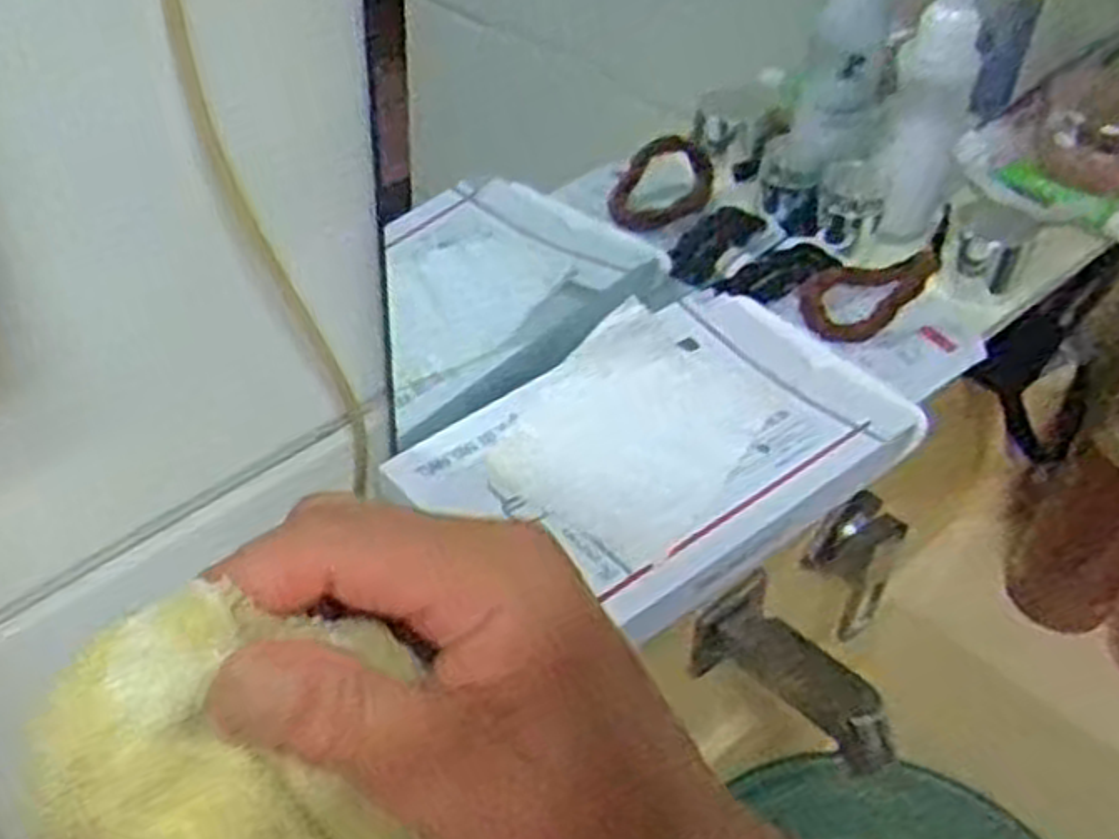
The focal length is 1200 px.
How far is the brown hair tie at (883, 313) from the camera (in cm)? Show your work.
Endpoints: (797, 297), (936, 272)
Actual size: about 7.1 cm
Size in the image = sqrt((936 - 797)^2 + (297 - 272)^2) = 141 px
Depth = focal length * actual size / size in the image = 1200 * 7.1 / 141 = 60.4 cm
